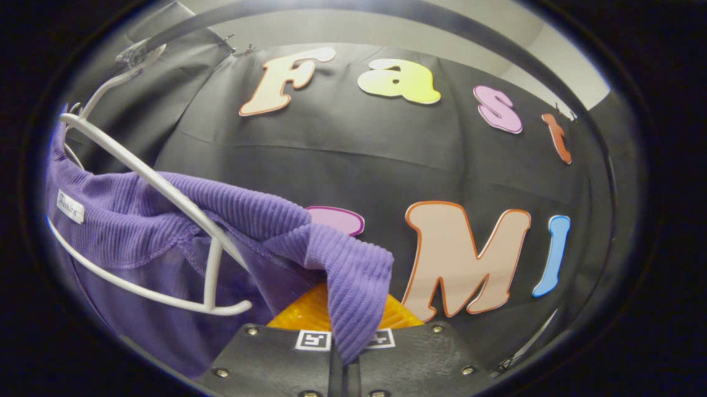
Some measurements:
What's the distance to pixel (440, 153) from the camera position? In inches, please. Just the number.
15.9
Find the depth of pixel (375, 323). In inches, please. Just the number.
2.7
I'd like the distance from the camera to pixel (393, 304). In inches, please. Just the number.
3.7
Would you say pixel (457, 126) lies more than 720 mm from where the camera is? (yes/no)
no
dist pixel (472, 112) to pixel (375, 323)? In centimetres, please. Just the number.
63.3
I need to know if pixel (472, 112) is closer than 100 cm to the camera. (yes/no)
yes
